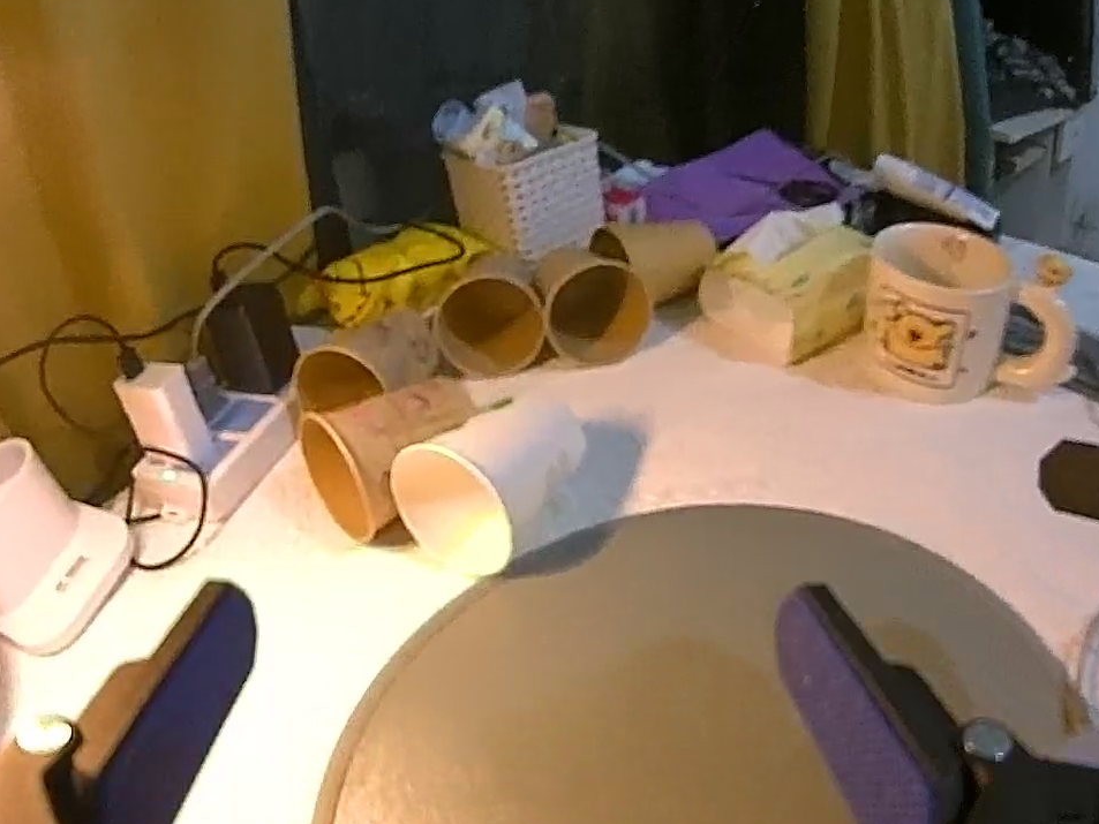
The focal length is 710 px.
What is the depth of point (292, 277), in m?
0.486
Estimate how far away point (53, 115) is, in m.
0.313
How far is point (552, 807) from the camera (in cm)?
22.8
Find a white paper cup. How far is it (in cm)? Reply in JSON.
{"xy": [472, 492], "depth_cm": 31.6}
